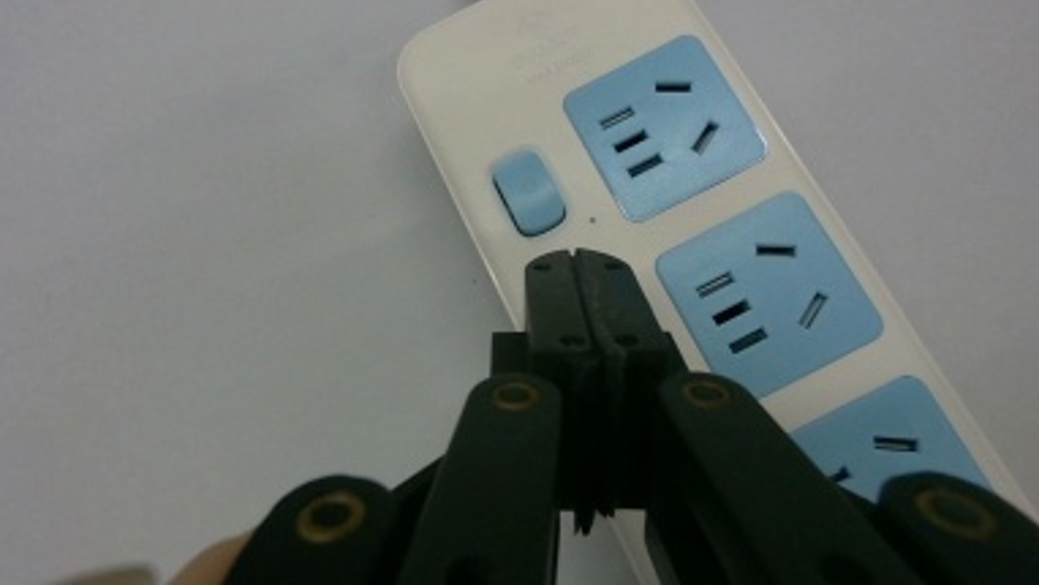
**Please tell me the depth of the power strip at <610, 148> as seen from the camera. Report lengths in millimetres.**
approx. 129 millimetres

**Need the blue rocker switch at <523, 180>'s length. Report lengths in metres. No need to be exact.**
approx. 0.02 metres

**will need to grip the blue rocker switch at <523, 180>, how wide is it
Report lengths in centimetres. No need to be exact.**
approx. 1 centimetre

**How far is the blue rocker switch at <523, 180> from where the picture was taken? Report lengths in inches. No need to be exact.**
approx. 5 inches

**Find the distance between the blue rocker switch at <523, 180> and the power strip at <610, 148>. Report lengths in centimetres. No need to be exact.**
approx. 2 centimetres

